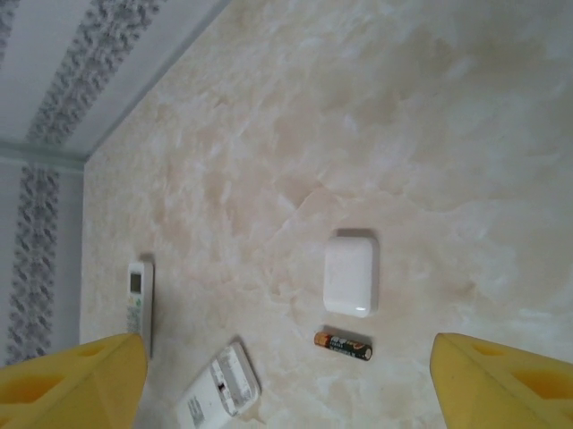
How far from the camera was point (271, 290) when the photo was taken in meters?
0.306

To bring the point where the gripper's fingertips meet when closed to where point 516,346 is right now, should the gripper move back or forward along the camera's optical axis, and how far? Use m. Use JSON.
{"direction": "forward", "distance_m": 0.082}

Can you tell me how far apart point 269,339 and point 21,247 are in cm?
65.6

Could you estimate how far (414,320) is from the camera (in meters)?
0.214

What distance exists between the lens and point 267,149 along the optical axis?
0.328 metres

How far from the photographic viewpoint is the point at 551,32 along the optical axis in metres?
0.177

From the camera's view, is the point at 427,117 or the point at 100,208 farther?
the point at 100,208

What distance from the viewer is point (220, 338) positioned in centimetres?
35.2

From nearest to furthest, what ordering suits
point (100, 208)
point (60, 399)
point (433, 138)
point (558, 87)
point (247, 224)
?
point (60, 399) → point (558, 87) → point (433, 138) → point (247, 224) → point (100, 208)

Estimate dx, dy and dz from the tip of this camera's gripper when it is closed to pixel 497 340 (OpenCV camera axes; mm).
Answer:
(109, 29, 88)

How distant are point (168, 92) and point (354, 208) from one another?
1.186ft

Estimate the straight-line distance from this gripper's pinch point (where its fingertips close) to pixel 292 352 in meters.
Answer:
0.203

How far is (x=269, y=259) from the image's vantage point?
31.3 cm

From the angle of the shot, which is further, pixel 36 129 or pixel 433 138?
pixel 36 129

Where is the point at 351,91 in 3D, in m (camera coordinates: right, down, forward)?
(0.049, -0.096, 0.265)

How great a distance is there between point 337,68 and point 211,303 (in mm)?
257

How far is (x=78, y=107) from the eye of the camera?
0.630 metres

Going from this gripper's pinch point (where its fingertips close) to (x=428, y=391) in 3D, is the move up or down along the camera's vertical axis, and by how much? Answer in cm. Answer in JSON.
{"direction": "down", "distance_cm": 6.6}

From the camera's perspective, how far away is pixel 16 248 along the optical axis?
0.694 metres

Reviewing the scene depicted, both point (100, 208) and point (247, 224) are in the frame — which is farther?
point (100, 208)

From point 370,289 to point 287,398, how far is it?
122 mm

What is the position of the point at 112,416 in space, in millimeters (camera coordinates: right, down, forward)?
(-39, 44, 77)

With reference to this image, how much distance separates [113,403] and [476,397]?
0.079 m

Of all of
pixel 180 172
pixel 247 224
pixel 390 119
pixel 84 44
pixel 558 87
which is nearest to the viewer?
pixel 558 87

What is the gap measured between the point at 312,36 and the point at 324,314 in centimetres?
23.1

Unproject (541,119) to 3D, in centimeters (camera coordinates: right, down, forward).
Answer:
(12.9, -5.0, 17.7)

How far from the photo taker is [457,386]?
3.17 inches
